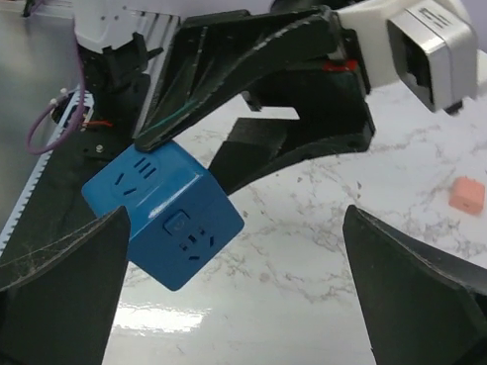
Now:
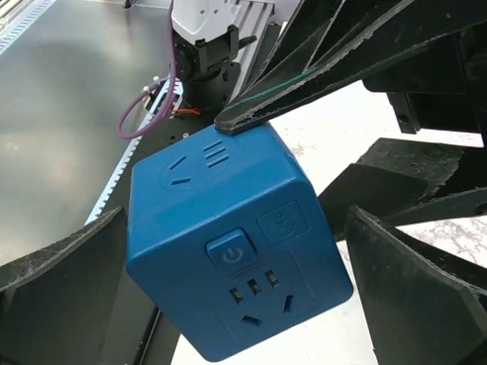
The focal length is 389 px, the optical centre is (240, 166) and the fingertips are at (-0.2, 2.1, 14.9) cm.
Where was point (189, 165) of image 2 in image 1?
[129, 179]
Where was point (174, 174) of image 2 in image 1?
[121, 187]
